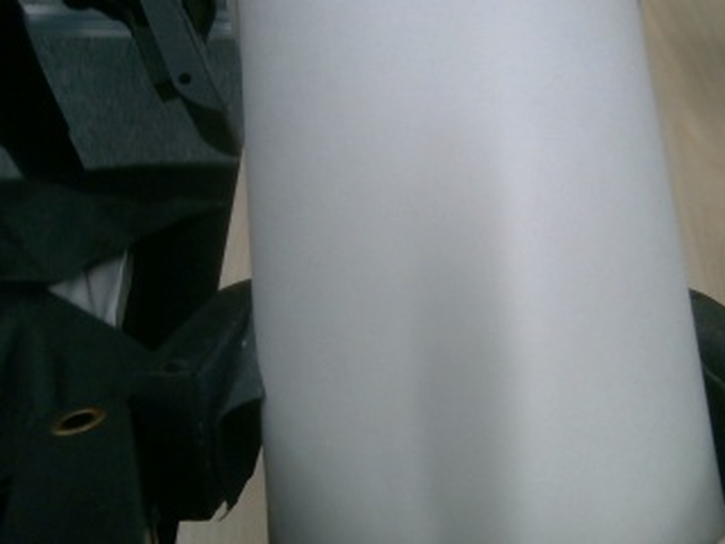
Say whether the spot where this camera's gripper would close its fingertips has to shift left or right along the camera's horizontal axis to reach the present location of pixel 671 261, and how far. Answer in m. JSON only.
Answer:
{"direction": "right", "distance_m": 0.025}

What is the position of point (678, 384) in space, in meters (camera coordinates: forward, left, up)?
(0.063, -0.043, -0.015)

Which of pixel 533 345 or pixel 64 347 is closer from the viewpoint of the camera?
pixel 533 345

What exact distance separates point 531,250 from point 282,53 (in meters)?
0.04

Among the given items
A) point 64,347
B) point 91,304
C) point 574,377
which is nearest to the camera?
point 574,377

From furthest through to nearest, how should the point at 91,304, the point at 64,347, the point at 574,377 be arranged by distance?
the point at 91,304, the point at 64,347, the point at 574,377

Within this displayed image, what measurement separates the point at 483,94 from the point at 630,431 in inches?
1.84

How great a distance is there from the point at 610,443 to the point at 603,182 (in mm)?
34

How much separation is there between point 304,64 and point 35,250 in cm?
33.4

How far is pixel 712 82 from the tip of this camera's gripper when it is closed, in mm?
287

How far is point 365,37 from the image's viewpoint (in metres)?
0.07

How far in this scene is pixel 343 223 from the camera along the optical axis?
0.06 meters

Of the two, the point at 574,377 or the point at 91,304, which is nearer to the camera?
the point at 574,377

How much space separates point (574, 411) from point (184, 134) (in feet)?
3.81

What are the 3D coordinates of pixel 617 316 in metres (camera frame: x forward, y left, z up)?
(0.061, -0.033, -0.006)

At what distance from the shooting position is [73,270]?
32.4 centimetres

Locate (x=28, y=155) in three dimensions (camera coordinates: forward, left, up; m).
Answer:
(0.486, 0.310, 0.109)

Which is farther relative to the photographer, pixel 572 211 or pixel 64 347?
pixel 64 347

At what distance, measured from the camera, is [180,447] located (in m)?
0.07

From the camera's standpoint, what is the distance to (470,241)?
0.06 meters

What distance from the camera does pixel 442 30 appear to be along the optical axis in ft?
0.20

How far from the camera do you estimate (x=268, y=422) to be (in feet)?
0.23

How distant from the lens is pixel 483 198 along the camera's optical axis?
0.06 meters

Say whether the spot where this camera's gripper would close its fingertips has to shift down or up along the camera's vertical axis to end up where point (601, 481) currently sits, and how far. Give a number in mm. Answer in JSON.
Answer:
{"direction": "down", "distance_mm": 19}

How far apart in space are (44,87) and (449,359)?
50.3 cm

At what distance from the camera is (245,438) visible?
7.4 centimetres

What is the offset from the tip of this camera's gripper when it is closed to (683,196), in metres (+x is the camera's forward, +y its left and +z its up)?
(0.132, -0.149, 0.046)
